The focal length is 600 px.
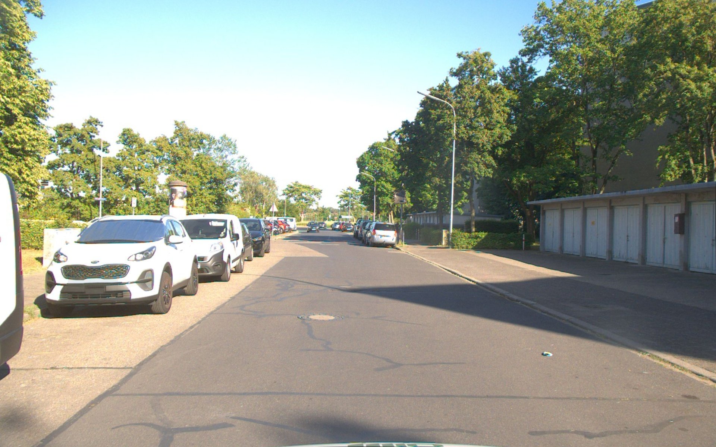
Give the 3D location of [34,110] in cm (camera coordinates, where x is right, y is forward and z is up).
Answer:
(-1427, 2607, 450)

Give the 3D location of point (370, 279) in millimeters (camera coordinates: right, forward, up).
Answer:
(195, 16587, -1576)

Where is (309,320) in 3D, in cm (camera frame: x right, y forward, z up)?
(-84, 932, -149)

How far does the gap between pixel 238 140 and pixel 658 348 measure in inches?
2380

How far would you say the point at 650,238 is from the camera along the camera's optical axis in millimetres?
23441

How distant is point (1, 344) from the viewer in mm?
5016

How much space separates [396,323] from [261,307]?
278 centimetres

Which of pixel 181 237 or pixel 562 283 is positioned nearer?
pixel 181 237

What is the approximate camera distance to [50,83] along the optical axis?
26627mm

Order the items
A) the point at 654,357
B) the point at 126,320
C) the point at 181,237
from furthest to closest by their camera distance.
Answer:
1. the point at 181,237
2. the point at 126,320
3. the point at 654,357

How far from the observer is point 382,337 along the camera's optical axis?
821cm

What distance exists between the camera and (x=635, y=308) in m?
11.8

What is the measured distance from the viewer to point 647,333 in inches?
357

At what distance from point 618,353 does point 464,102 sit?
2992 cm

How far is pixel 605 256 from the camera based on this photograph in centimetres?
2730

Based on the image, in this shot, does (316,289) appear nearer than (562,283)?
Yes

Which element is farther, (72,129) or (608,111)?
(72,129)

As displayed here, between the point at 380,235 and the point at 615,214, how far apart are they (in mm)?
15730

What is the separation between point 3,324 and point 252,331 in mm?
3669

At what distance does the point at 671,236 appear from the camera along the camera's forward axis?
22.0m

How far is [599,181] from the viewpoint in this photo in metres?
45.6

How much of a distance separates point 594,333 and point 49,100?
2472 centimetres

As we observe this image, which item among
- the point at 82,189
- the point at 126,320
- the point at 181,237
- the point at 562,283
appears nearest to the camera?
the point at 126,320
